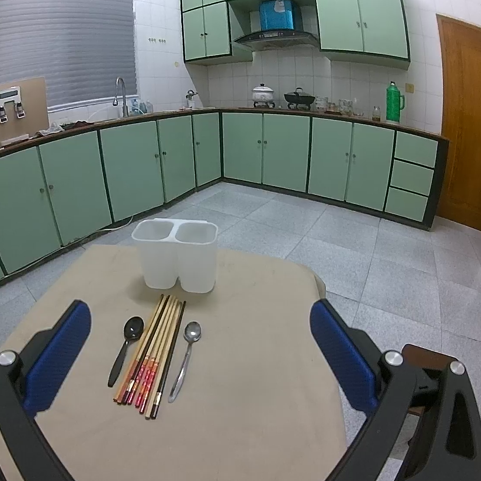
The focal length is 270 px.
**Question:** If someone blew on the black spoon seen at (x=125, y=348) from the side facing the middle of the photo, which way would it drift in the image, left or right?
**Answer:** left

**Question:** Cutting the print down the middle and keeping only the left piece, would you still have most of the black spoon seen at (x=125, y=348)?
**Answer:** yes

